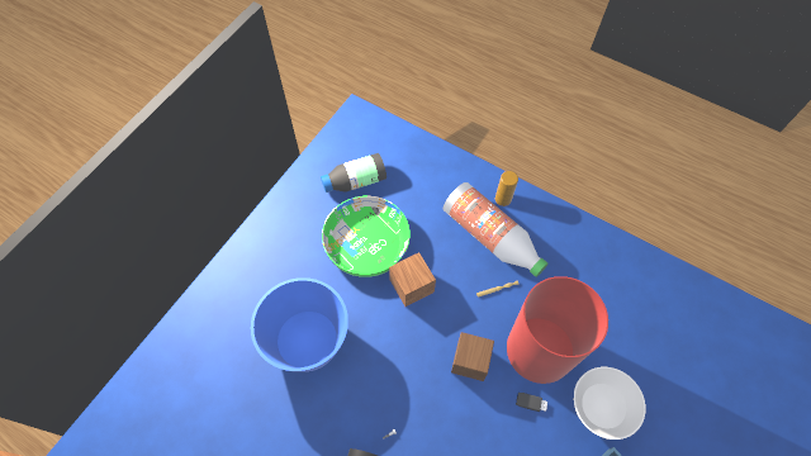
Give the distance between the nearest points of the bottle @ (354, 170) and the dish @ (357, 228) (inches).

1.0

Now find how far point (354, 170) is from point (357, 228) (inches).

3.9

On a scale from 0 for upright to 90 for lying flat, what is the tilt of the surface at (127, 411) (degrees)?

90

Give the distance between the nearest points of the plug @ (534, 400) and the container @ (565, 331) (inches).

0.8

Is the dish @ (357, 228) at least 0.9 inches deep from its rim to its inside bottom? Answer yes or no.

Yes

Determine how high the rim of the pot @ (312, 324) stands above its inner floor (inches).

3.2

